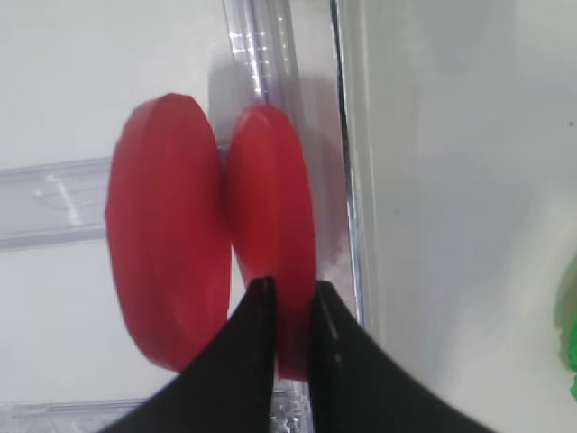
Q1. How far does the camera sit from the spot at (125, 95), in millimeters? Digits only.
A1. 163

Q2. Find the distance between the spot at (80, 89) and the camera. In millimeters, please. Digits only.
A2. 164

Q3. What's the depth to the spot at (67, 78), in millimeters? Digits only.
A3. 162

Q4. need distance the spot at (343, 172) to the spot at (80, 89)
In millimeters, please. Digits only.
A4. 102

